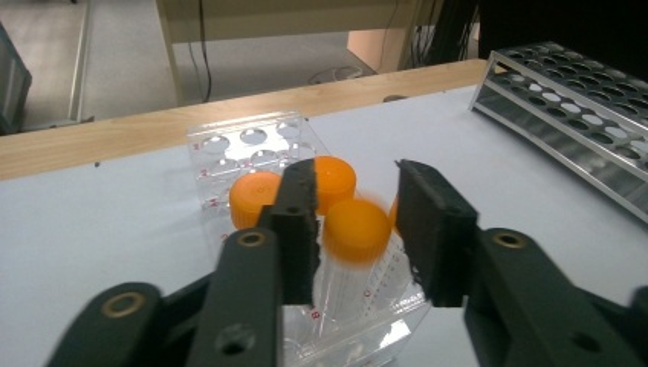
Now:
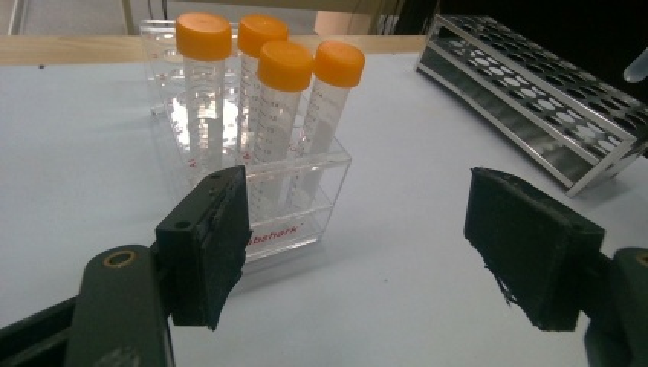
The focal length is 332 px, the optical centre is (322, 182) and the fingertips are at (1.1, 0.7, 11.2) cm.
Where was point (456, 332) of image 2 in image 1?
out of view
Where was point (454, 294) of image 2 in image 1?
out of view
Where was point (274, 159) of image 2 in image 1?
[345, 316]
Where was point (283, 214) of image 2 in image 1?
[357, 358]
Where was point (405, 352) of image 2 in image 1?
out of view
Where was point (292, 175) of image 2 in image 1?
[365, 336]
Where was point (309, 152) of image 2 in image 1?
[384, 295]
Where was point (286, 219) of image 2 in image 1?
[361, 359]
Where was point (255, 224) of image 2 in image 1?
out of view
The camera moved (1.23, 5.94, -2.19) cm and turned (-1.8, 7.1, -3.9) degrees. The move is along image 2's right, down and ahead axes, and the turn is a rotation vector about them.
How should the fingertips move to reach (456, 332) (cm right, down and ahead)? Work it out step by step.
In image 1: out of view, so can't triangulate
Depth by eye ≈ 19.1 cm
Right of the camera = (x − centre x) × depth ÷ focal length = (456 − 322) × 19.1 ÷ 332 = 7.7 cm
Down from the camera = (y − centre y) × depth ÷ focal length = (332 − 182) × 19.1 ÷ 332 = 8.6 cm
From the fingertips = (right, down, depth) − fingertips = (7.7, 8.6, 19.1) − (1.1, 0.7, 11.2) = (6.6, 7.9, 7.9) cm
Between the fingers? no
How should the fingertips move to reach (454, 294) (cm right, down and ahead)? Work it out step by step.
In image 1: out of view, so can't triangulate
Depth by eye ≈ 20.9 cm
Right of the camera = (x − centre x) × depth ÷ focal length = (454 − 322) × 20.9 ÷ 332 = 8.3 cm
Down from the camera = (y − centre y) × depth ÷ focal length = (294 − 182) × 20.9 ÷ 332 = 7.1 cm
From the fingertips = (right, down, depth) − fingertips = (8.3, 7.1, 20.9) − (1.1, 0.7, 11.2) = (7.2, 6.4, 9.7) cm
Between the fingers? no
